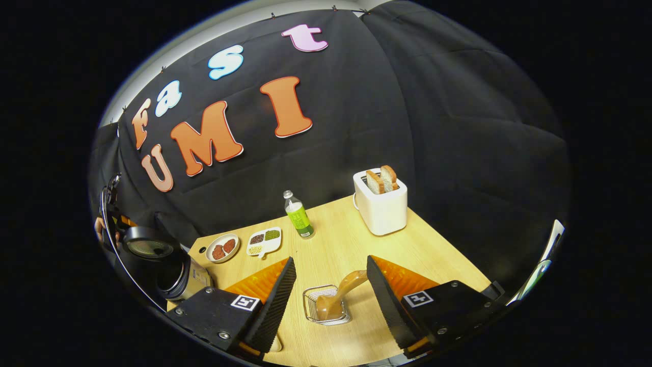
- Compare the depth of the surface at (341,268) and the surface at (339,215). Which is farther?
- The surface at (339,215)
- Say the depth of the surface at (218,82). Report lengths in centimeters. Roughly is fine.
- About 46 cm
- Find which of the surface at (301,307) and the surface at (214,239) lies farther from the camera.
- The surface at (214,239)
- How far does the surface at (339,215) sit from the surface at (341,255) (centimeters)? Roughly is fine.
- About 22 cm
